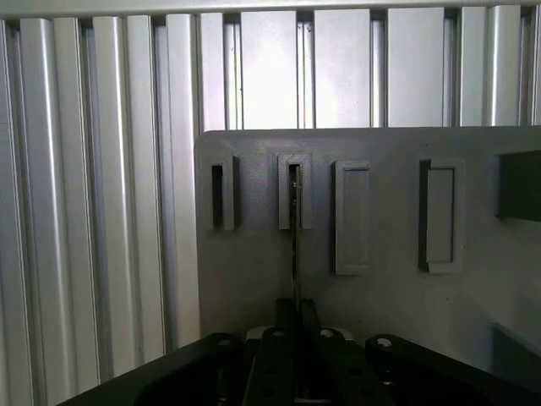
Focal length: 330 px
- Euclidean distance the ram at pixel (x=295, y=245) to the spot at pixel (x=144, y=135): 10.2 centimeters
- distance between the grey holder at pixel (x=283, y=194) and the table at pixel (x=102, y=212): 10.6 centimeters
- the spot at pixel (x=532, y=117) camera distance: 17.9 centimeters
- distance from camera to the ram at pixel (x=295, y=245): 17.3 centimeters
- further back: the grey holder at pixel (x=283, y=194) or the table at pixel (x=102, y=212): the table
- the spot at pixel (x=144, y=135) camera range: 18.3 centimeters
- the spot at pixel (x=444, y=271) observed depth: 16.7 centimeters
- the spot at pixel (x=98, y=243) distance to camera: 18.9 centimeters
